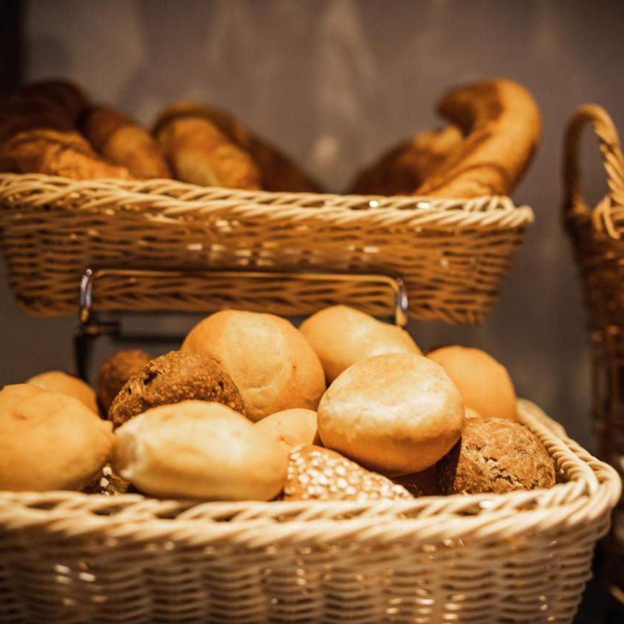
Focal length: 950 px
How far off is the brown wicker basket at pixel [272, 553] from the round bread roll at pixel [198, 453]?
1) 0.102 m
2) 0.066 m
2
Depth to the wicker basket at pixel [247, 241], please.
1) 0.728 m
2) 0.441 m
1
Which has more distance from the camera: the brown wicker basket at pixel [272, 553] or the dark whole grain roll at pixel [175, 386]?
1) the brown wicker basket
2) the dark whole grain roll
2
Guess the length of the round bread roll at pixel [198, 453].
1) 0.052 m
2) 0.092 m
2
